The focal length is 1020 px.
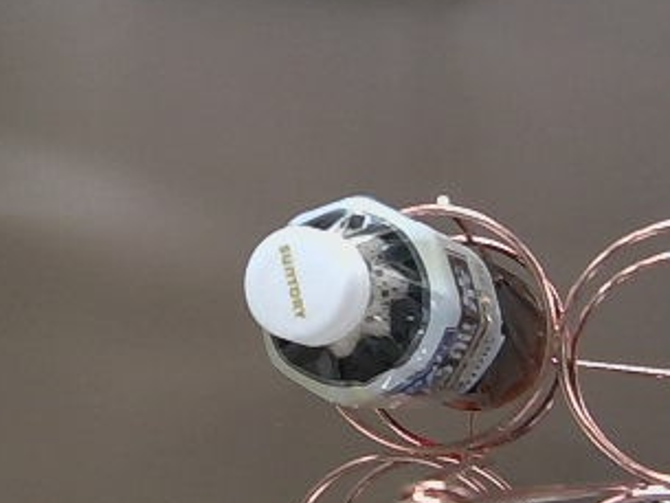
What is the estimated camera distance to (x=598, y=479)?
1.769 feet

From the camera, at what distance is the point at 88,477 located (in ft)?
1.843

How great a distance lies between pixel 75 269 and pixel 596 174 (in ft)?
0.972

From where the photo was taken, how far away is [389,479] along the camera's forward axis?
54.8 centimetres

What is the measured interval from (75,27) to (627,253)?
34.1cm

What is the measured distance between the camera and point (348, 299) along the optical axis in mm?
302

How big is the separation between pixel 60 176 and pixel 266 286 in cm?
31.9

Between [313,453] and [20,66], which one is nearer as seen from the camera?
[313,453]

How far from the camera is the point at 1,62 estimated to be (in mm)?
603

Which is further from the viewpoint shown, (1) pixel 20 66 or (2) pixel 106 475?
(1) pixel 20 66

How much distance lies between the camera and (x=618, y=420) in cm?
54.4

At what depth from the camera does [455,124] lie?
22.67 inches

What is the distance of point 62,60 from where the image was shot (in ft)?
1.969

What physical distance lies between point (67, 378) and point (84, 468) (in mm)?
51

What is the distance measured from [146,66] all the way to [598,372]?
1.010ft

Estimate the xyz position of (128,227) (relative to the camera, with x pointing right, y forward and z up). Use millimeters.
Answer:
(-118, 582, 14)

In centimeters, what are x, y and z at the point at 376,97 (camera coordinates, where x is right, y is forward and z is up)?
(2.3, 58.2, 8.7)

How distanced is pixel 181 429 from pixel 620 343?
0.243m

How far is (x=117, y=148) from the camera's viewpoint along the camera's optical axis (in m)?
0.589

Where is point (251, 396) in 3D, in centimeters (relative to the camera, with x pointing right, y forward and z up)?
(-4.6, 56.1, -8.0)
